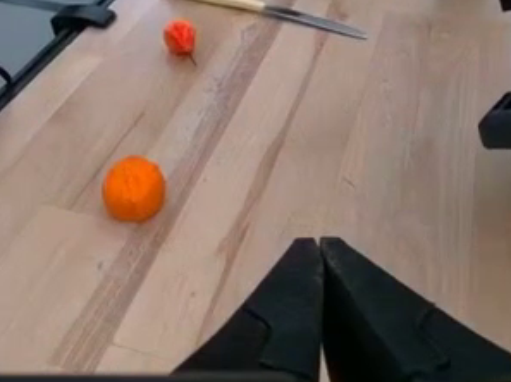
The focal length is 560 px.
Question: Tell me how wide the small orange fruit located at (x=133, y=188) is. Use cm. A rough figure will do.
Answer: Around 4 cm.

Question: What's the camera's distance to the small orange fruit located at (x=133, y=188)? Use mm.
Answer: Around 353 mm.

